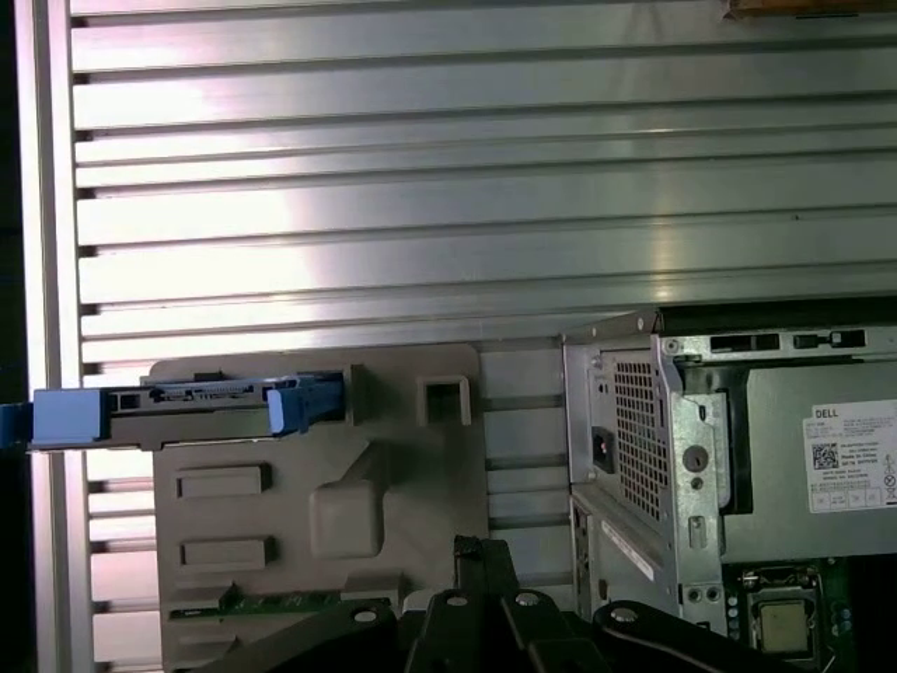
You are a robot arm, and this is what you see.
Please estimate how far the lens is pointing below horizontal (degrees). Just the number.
87

